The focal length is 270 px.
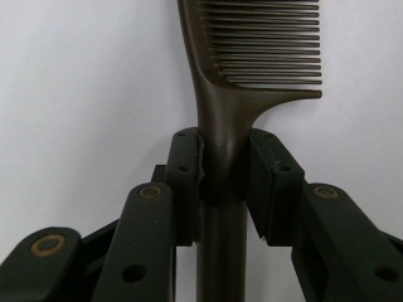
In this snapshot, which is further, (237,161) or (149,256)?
(237,161)

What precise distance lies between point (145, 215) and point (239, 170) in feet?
0.122

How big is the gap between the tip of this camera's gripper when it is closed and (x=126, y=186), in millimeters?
43

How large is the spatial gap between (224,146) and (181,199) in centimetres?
2.3

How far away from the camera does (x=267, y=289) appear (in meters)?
0.120

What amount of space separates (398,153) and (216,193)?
8.0 centimetres

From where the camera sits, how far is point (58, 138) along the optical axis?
0.114 metres

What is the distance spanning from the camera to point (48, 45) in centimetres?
10.9

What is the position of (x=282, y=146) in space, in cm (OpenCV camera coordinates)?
(2.5, -0.1, 8.4)

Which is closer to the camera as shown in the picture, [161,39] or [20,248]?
[20,248]

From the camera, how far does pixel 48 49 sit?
10.9 centimetres

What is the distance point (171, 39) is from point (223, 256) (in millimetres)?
83

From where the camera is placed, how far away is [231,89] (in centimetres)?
8.5

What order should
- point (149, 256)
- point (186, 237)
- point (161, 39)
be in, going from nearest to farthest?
point (149, 256)
point (186, 237)
point (161, 39)

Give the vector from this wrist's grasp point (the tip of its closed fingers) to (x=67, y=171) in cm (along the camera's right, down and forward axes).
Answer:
(-6.8, 0.1, 0.3)

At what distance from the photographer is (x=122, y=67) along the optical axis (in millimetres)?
109

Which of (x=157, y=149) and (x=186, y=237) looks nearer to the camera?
(x=186, y=237)

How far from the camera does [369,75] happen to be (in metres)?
0.106

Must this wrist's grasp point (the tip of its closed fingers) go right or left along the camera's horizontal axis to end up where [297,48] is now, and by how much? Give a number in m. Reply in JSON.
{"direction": "right", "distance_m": 0.021}

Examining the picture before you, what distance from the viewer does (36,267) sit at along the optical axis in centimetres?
5.2

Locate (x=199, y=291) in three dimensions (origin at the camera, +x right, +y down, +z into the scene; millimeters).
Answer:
(-1, 50, 98)

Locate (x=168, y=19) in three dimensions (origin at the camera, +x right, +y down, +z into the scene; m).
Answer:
(-0.013, -0.051, 0.106)

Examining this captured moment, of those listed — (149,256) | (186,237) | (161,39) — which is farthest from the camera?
(161,39)

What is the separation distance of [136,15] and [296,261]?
0.103m

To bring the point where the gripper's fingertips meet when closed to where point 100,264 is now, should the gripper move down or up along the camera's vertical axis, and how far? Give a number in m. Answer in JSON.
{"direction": "down", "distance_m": 0.019}

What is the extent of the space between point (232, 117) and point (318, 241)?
0.144 ft

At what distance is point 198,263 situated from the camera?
0.318ft
